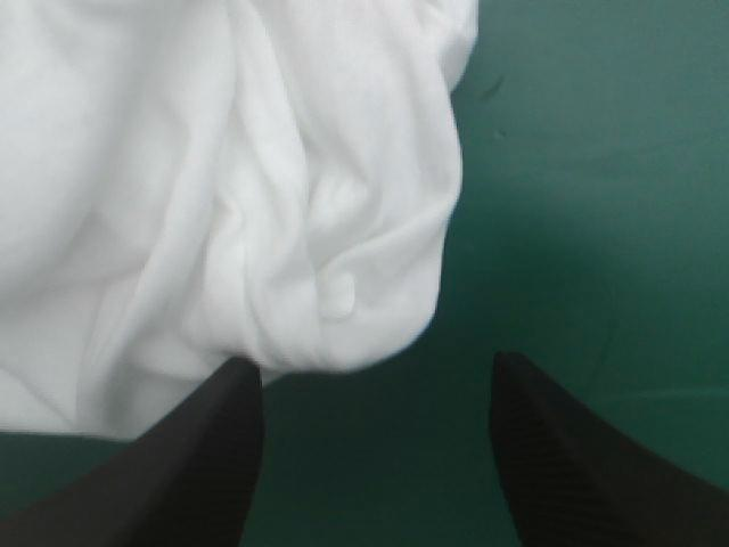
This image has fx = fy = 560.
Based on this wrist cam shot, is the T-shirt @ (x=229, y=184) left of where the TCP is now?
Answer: yep
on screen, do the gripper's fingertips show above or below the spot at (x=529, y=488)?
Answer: above
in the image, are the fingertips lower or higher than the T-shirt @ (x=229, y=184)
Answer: lower
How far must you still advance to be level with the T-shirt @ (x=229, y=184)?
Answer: roughly 0.7 cm
